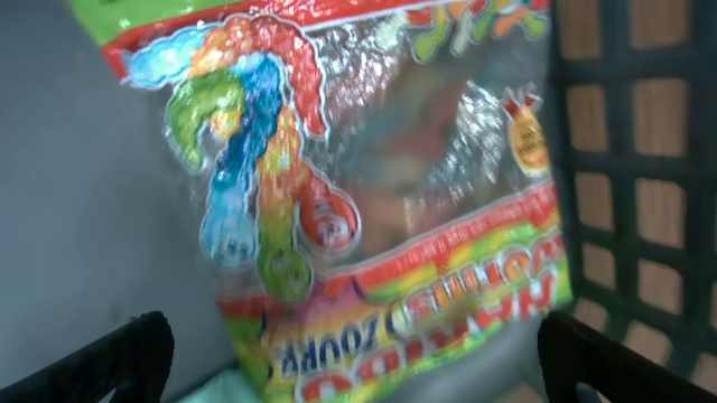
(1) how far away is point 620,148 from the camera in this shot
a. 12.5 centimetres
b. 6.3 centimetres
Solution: a. 12.5 centimetres
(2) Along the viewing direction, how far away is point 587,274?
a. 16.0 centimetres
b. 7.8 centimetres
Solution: a. 16.0 centimetres
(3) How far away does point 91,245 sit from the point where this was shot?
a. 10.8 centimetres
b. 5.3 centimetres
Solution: a. 10.8 centimetres
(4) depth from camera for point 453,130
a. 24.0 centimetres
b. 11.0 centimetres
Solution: b. 11.0 centimetres
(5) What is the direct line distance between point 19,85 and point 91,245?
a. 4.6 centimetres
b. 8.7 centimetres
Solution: a. 4.6 centimetres
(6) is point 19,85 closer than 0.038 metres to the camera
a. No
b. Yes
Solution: a. No
